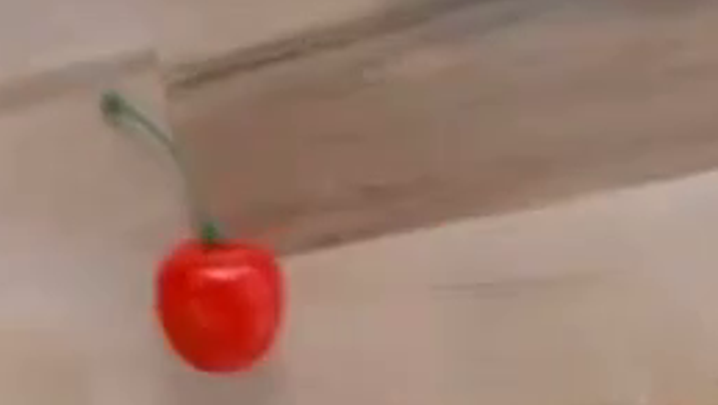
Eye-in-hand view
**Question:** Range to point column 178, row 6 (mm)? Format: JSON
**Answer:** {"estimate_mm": 163}

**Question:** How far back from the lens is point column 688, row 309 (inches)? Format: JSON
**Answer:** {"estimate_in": 7.5}

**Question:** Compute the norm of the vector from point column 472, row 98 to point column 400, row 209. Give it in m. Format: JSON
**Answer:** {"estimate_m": 0.024}

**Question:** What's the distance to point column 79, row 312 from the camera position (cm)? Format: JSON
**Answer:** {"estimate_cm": 17.1}

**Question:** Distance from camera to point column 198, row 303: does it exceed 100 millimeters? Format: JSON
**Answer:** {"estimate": true}

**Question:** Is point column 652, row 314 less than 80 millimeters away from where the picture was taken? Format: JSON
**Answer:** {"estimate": false}

